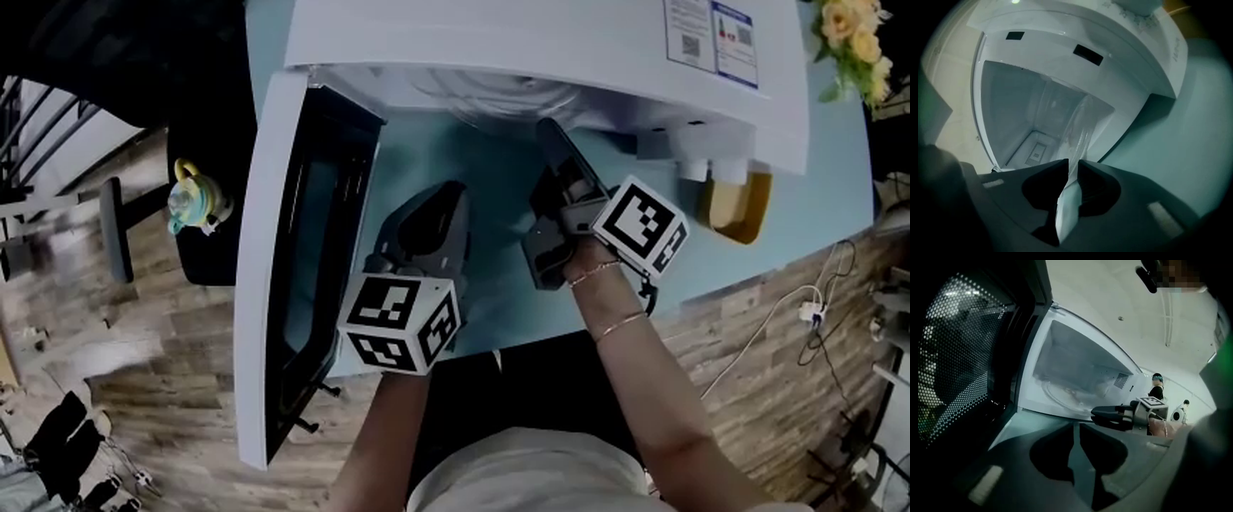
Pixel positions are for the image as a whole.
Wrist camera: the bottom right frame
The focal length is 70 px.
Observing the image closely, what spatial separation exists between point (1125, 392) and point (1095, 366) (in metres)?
0.25

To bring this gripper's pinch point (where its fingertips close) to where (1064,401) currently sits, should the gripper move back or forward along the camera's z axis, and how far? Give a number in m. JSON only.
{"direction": "forward", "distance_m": 0.111}

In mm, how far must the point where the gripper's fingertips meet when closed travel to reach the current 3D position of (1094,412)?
74

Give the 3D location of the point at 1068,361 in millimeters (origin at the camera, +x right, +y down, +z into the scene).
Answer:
(-40, -136, 393)

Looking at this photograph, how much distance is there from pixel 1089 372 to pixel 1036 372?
0.962ft

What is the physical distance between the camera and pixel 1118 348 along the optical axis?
0.530 feet

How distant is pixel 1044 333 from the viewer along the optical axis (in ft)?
0.38

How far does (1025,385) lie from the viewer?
0.435 ft

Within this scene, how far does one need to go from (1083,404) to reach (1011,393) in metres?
0.21

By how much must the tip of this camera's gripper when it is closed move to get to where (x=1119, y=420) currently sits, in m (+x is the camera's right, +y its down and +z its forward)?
(0.088, 0.020, 0.031)

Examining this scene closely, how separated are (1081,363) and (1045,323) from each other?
32.0 centimetres

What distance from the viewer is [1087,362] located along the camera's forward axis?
1.371 feet

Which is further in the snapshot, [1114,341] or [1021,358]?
[1114,341]

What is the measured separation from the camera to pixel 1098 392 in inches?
13.66

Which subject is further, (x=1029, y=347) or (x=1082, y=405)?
(x=1082, y=405)

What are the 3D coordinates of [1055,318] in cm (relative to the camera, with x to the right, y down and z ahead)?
(-3.7, -12.6, 10.7)

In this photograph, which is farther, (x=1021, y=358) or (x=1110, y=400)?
(x=1110, y=400)

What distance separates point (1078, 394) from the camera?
328mm

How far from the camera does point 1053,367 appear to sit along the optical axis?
38.3cm

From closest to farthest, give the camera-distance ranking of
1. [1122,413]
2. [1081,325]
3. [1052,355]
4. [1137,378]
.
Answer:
[1081,325] < [1122,413] < [1137,378] < [1052,355]

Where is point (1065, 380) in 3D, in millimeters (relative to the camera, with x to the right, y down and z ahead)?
(-63, -39, 429)

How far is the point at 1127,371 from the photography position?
0.21 metres

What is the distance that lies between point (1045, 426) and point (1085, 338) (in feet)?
0.74

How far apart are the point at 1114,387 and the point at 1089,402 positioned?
0.12 meters

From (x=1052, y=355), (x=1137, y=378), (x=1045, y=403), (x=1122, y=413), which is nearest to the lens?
(x=1122, y=413)

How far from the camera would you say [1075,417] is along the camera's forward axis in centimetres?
21.5

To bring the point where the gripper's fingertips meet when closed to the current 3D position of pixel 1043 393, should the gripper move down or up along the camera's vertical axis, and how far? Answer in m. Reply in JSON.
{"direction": "up", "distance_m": 0.033}
